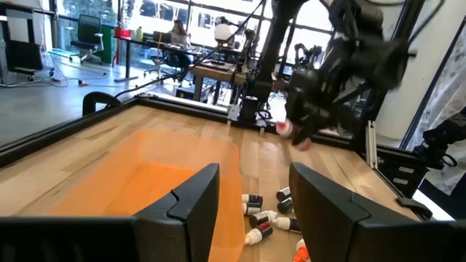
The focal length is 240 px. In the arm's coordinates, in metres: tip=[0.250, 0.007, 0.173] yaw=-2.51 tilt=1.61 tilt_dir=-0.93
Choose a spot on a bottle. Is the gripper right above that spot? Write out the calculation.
Bottle: pixel (264, 217)
Spot straight below the gripper: below the image
Error right in the image ≈ 0.067 m
Error up in the image ≈ 0.193 m
Image right, in the arm's axes = (cos(yaw), sin(yaw)) = (cos(-2.51), sin(-2.51)) = (-0.807, -0.590)
Image up, in the arm's axes = (-sin(yaw), cos(yaw)) = (0.590, -0.807)
Move = error right × image right + error up × image up = 0.067 × (-0.807, -0.590) + 0.193 × (0.590, -0.807) = (0.060, -0.195) m
New position = tip + move = (0.250, 0.007) + (0.060, -0.195) = (0.310, -0.188) m
Distance to move = √(0.060² + (-0.195)²) = 0.204 m
Lined up (within 0.02 m)? 0.204 ≥ 0.02, so no
